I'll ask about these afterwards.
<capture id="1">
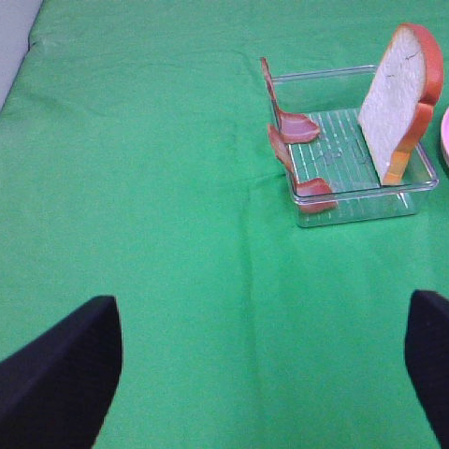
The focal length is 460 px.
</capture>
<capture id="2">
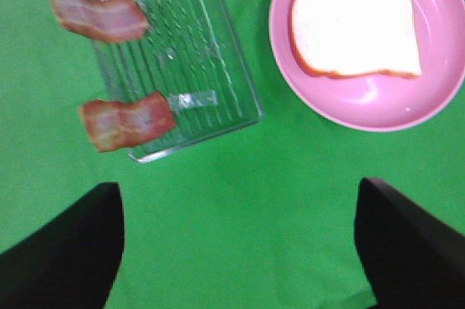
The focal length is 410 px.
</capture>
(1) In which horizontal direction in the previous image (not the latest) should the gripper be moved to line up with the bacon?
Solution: right
